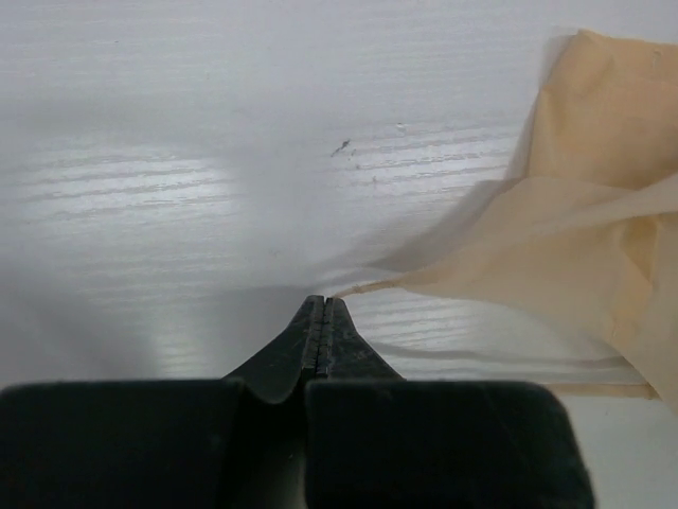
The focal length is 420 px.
what is distance of the surface at (17, 325) to the camera
147mm
what's the real distance the surface at (348, 286) to the surface at (17, 325)
121mm
Depth estimate for the surface at (487, 238), please.
164mm
Depth to the surface at (348, 286), please.
163mm
If you measured straight from the surface at (522, 101) to the surface at (519, 193) with a ruler, what would you get?
35mm
Estimate how far from the lens the surface at (517, 107) is.
159mm
dist the surface at (449, 186) to the surface at (517, 107)?
40mm
